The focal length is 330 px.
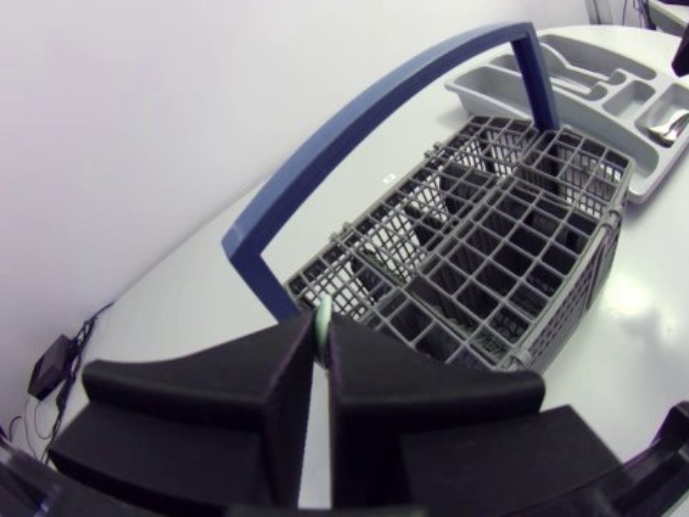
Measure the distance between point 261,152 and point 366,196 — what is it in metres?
0.30

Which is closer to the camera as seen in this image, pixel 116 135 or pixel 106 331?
pixel 116 135

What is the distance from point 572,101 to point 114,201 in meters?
0.83

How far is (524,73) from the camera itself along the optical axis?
0.16 meters

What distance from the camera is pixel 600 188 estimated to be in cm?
14.9

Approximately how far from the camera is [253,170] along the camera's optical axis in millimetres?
652

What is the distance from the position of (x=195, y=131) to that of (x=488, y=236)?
58.6cm

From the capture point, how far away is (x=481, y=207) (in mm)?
182

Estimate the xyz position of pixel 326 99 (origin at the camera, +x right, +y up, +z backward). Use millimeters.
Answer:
(-35, 331, -622)

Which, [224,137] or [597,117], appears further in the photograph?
[224,137]

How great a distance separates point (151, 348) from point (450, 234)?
1.677 ft

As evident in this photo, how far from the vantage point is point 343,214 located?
0.45 meters

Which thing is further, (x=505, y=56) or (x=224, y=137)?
(x=224, y=137)

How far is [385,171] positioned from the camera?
1.546ft

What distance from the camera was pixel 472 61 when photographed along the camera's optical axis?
1.949 feet

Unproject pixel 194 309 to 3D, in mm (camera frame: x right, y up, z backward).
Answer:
(-239, -85, -479)

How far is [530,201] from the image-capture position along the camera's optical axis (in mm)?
173

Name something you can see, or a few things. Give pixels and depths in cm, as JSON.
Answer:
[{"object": "blue handle", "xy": [358, 129], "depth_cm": 11.6}]
